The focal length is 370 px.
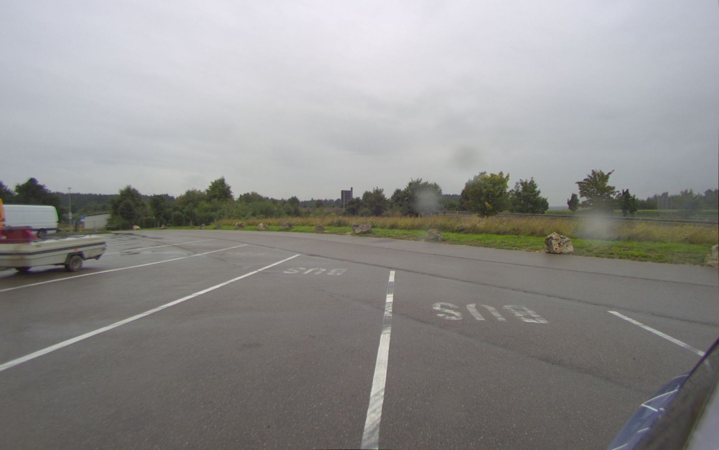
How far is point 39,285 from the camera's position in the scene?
7.17 meters

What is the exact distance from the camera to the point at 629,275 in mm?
8603

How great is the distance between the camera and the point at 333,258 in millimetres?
12190

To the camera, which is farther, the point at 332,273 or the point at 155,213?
the point at 155,213

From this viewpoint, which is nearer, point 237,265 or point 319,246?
point 237,265

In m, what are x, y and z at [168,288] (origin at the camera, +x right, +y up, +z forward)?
(-3.60, -1.25, 7.18)

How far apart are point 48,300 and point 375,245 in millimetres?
11540

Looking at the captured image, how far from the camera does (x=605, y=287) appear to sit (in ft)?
23.6

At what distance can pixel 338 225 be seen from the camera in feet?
92.6

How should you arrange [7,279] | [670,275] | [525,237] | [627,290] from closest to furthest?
[627,290] → [7,279] → [670,275] → [525,237]

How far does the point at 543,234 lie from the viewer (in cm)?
1615

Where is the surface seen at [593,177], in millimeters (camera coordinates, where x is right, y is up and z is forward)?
(33399, 5775, 52051)

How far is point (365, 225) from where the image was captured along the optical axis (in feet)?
72.6

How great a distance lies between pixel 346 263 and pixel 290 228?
1915 cm

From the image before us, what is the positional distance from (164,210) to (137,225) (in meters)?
5.74

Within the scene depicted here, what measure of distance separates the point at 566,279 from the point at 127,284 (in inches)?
368

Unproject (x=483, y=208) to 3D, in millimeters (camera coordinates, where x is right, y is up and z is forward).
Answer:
(15979, 1415, 46109)

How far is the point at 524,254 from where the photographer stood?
12.3 metres

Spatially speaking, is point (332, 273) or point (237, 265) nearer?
point (332, 273)

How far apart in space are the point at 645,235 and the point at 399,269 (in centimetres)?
1000

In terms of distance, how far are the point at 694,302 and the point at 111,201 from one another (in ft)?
307

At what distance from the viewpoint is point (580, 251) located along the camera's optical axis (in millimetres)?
12491

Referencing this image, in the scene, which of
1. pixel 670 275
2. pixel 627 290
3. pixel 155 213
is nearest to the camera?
pixel 627 290
